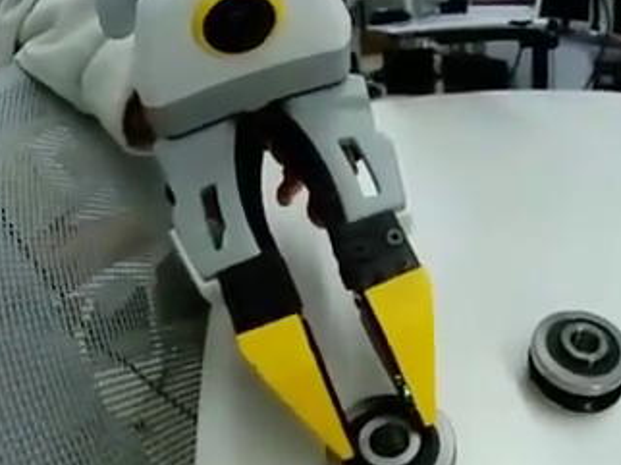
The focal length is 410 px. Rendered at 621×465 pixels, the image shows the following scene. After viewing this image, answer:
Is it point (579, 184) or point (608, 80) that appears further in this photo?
point (608, 80)

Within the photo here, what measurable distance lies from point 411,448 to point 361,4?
3856mm

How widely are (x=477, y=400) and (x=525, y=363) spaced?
0.03 m

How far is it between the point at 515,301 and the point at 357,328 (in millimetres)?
79

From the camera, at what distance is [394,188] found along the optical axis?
130 millimetres

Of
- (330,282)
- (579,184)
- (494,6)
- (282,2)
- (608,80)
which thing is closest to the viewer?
(282,2)

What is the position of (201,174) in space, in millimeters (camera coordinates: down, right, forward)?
(-20, -37, 134)

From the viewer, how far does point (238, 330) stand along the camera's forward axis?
119 millimetres

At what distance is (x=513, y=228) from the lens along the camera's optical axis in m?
0.23

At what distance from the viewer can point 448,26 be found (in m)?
0.54

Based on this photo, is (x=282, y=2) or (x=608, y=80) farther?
(x=608, y=80)

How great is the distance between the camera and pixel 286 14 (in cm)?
10.5

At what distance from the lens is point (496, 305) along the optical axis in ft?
0.59

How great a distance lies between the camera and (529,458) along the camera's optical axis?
110 mm

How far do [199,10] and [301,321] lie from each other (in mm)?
94

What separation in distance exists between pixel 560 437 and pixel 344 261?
4.00 inches

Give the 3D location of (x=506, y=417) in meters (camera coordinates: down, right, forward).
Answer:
(0.069, 0.071, 0.127)

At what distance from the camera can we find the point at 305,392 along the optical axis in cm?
11.1

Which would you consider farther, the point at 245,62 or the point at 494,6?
the point at 494,6

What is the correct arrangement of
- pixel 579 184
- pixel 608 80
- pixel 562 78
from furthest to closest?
pixel 562 78, pixel 608 80, pixel 579 184

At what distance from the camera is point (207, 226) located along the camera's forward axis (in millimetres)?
131

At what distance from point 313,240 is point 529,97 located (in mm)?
446

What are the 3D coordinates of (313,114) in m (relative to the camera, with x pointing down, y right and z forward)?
(-0.040, 0.000, 0.135)
